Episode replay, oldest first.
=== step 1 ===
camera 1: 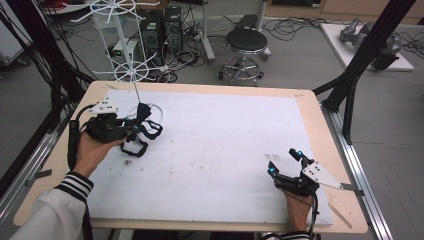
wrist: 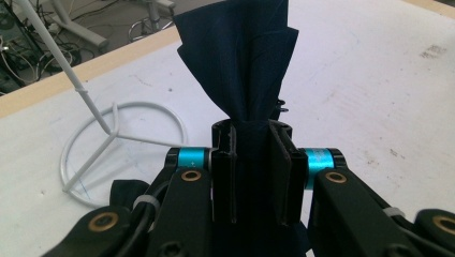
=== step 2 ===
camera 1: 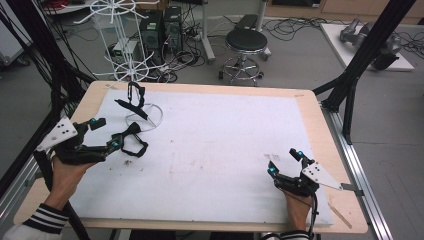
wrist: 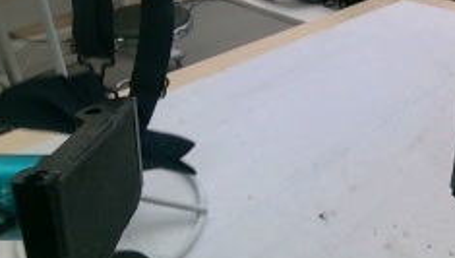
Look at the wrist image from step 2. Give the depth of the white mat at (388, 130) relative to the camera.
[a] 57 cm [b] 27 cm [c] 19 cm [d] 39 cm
[d]
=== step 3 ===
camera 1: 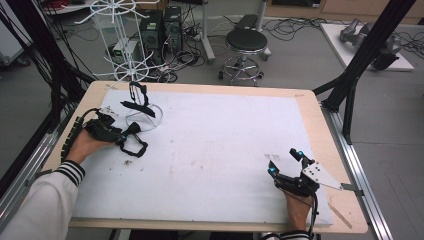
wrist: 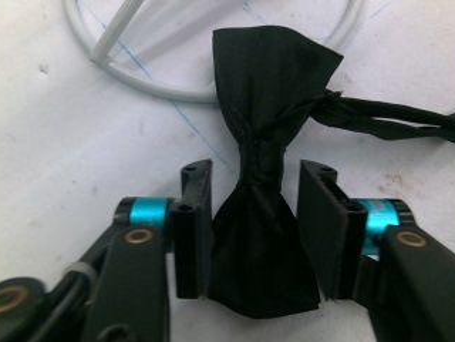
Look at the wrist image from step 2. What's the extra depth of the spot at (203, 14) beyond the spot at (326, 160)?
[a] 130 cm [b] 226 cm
[b]
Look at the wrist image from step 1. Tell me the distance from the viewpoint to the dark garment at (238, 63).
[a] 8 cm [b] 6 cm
[a]
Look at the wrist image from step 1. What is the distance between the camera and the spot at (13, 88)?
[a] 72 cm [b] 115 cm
[b]
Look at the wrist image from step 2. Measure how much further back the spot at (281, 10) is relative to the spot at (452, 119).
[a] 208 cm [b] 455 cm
[a]
